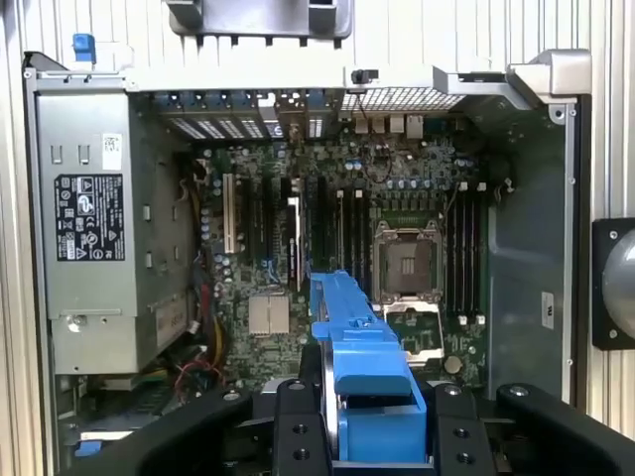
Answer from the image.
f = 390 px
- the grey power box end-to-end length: 0.207 meters
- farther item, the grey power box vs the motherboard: the motherboard
